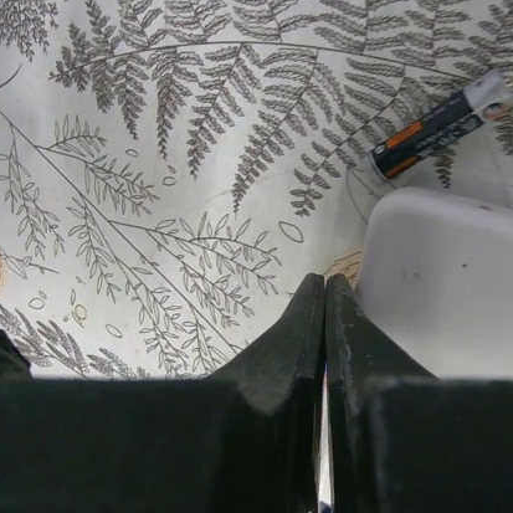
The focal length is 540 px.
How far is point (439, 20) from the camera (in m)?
0.137
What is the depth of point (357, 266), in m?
0.162
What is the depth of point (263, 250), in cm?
17.2
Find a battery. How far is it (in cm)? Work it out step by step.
Location: (483, 102)
Endpoints: (370, 172), (507, 86)
Span in pixels = sqrt((507 - 370)^2 + (172 - 86)^2) = 162 px
True span ≈ 4.0 cm
Distance = focal length * true span / span in pixels = 540 * 4.0 / 162 = 13.3 cm
